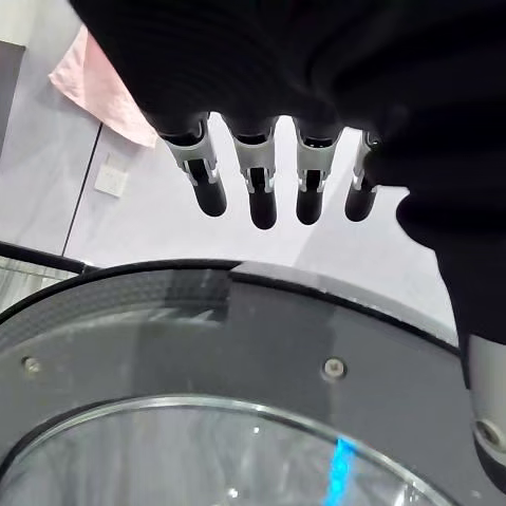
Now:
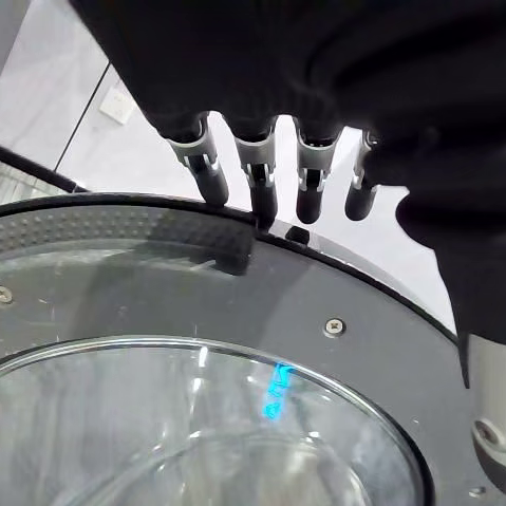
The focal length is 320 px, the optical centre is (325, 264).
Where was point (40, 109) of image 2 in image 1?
[38, 200]
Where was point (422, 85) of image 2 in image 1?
on the gripper
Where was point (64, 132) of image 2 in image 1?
[65, 217]
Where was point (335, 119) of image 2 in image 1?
on the gripper
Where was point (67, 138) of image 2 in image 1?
[68, 223]
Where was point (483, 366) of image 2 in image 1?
on the gripper
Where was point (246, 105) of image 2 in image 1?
on the gripper
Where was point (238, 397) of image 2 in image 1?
out of view
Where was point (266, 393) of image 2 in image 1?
out of view
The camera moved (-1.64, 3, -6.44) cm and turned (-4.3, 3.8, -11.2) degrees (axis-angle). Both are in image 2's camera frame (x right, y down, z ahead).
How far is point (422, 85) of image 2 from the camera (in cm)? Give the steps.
Match in image 1: it moves with the camera, so can't triangulate
Depth by eye ≈ 4.3 cm
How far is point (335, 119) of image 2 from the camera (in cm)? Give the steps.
Match in image 1: it moves with the camera, so can't triangulate
Depth by eye ≈ 5.8 cm
